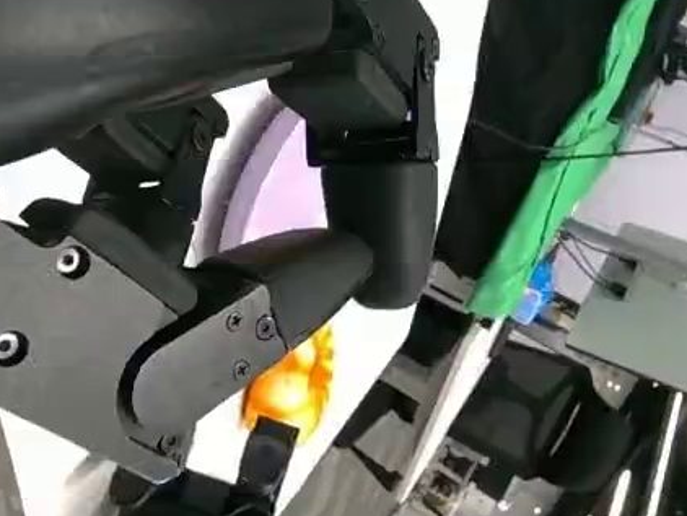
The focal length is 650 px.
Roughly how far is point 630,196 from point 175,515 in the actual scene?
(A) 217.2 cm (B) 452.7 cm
A
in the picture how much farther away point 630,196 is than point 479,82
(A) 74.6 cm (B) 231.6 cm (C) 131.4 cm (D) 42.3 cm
C
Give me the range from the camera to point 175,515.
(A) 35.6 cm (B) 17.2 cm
A
